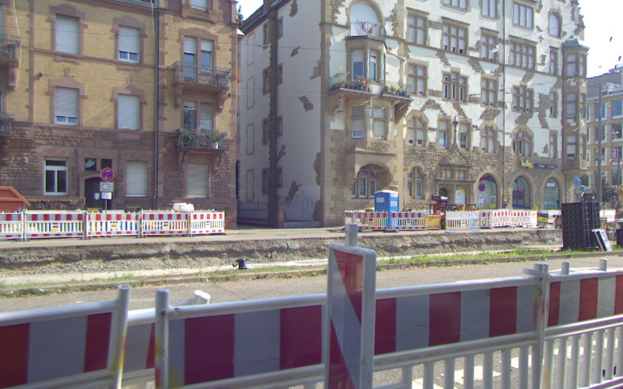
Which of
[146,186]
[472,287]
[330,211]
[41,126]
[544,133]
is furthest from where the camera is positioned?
[544,133]

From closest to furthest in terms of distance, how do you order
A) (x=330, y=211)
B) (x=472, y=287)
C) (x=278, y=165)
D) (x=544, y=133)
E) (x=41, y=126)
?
1. (x=472, y=287)
2. (x=41, y=126)
3. (x=330, y=211)
4. (x=278, y=165)
5. (x=544, y=133)

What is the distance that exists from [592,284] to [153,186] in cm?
2592

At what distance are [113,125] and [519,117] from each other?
32.7m

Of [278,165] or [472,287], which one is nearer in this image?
[472,287]

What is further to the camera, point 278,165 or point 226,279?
point 278,165

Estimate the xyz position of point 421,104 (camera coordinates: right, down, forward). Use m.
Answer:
(8.13, -6.40, 36.98)

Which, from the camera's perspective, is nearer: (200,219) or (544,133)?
(200,219)

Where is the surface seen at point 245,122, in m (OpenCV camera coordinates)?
(-5.50, -5.75, 41.78)

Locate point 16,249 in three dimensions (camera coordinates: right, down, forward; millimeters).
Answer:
(-8083, 1458, 13699)

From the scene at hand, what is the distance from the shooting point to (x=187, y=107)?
28.1 meters

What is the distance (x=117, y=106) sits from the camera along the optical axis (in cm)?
2636

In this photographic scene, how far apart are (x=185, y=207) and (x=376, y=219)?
1023cm

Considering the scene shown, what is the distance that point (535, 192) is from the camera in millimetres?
43738

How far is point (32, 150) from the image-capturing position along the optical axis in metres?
24.2

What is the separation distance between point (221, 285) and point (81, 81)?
844 inches

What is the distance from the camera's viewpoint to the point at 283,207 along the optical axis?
36.8 meters

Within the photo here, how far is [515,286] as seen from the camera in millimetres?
8103

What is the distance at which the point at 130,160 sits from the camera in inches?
1048

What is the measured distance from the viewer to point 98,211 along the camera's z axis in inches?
816

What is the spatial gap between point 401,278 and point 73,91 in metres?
22.4

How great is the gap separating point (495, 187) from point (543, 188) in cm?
653

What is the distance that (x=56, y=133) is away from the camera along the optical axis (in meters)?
24.7
